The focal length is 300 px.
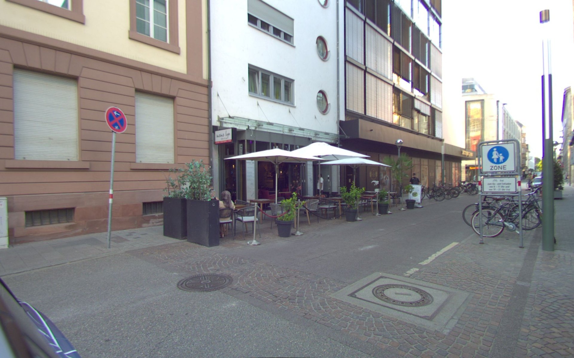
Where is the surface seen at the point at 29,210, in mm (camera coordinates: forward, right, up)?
(7020, -5958, -754)

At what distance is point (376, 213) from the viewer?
13244mm

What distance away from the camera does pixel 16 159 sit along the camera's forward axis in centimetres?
704

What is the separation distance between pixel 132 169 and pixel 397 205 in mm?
12326

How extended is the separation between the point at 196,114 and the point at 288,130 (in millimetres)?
4839

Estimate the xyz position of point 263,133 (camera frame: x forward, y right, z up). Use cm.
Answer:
(1282, -82, 187)

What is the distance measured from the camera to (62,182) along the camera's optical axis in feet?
24.8

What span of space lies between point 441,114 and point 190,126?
1185 inches

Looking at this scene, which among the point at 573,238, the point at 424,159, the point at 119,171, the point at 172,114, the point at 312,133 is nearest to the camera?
the point at 573,238

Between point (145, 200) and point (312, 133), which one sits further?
point (312, 133)

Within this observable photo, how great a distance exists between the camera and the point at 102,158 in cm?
822

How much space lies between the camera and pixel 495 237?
6.96 m

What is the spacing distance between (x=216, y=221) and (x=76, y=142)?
4640 millimetres

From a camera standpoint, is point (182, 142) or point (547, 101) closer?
point (547, 101)

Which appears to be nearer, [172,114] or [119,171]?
[119,171]

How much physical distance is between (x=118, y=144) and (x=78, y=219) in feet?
7.20

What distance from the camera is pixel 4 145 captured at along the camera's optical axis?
6729 mm

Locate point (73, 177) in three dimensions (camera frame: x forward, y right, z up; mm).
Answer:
(7693, -5401, 27)

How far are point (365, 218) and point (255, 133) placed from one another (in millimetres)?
5552

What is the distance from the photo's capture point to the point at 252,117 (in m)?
12.3

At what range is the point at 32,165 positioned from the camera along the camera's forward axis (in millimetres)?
7076

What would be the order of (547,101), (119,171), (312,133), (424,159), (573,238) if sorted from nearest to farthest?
(547,101) → (573,238) → (119,171) → (312,133) → (424,159)

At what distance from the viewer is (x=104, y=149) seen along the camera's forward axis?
8.25 meters
